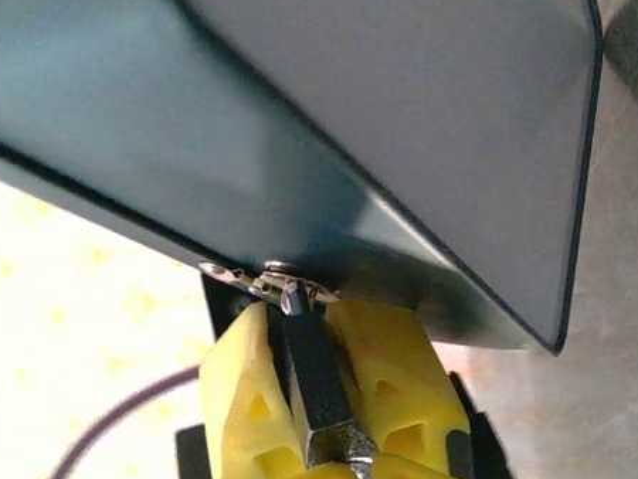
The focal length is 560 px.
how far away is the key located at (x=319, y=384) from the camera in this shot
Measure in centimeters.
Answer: 9.2 cm
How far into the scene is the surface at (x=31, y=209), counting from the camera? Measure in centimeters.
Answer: 75.4 cm
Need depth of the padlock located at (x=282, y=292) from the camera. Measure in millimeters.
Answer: 113 mm
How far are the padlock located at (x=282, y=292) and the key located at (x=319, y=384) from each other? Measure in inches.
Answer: 1.0 in
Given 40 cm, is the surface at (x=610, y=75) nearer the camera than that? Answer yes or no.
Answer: Yes
